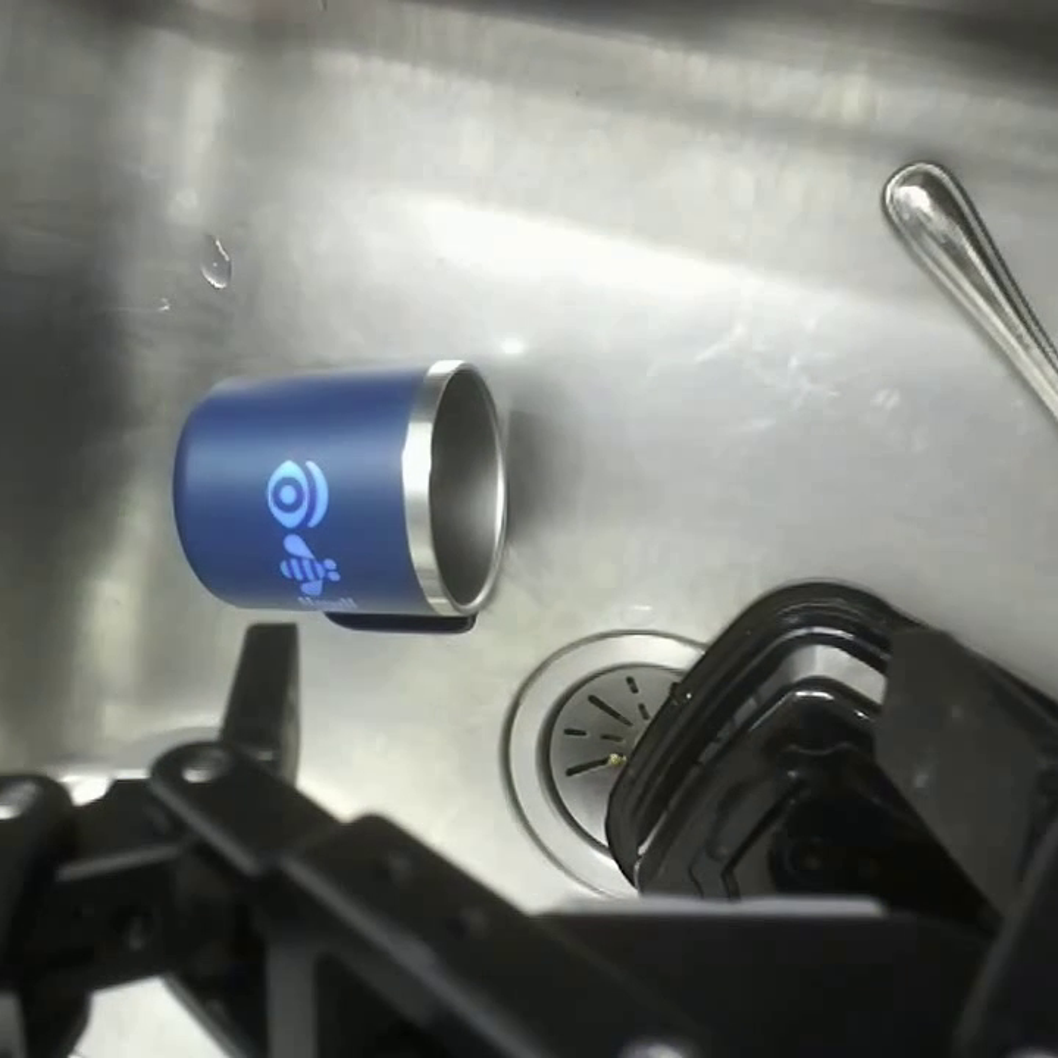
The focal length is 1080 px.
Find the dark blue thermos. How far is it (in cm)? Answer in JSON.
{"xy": [341, 494], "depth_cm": 37.6}
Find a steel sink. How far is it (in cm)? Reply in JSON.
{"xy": [709, 366], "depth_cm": 39.4}
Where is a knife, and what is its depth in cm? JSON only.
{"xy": [1039, 344], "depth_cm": 34.4}
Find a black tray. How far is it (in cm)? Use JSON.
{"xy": [782, 801], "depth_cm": 36.9}
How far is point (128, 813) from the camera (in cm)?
11.4
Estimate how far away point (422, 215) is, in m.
0.429
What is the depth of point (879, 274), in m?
0.362
